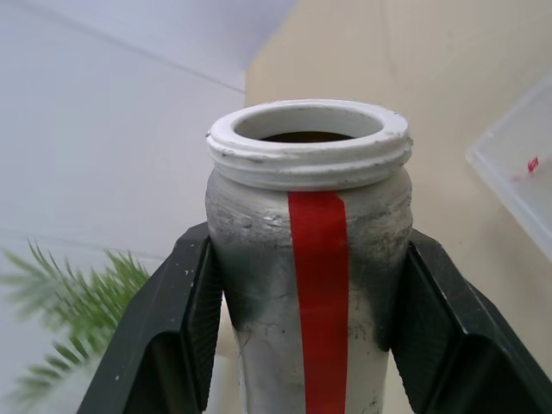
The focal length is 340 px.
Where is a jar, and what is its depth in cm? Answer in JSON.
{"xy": [310, 260], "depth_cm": 6.2}
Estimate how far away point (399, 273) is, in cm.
7.3
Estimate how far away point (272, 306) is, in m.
0.069
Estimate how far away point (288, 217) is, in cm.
6.1
